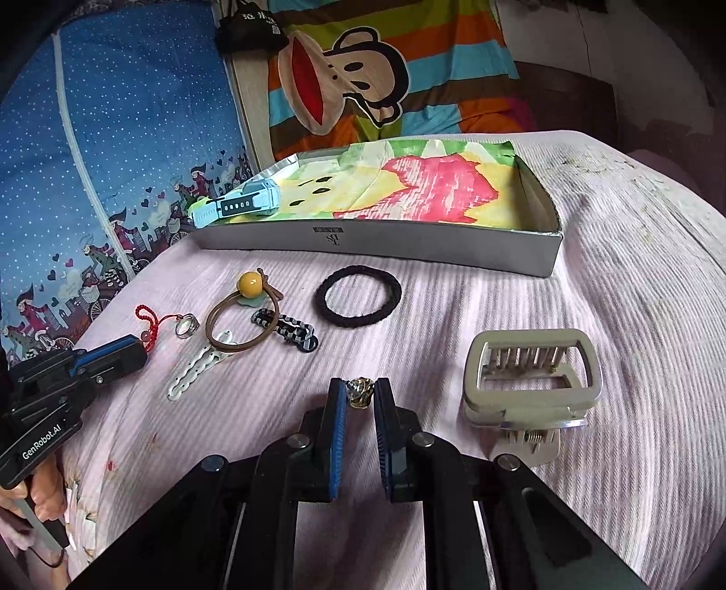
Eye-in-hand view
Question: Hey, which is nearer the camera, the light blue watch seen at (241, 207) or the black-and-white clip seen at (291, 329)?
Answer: The black-and-white clip is the nearer one.

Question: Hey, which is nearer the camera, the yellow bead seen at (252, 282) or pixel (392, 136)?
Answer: The yellow bead seen at (252, 282) is the nearer one.

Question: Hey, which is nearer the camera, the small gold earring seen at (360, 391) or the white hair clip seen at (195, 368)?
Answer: The small gold earring is the nearer one.

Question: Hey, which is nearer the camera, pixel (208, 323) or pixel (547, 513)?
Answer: Pixel (547, 513) is the nearer one.

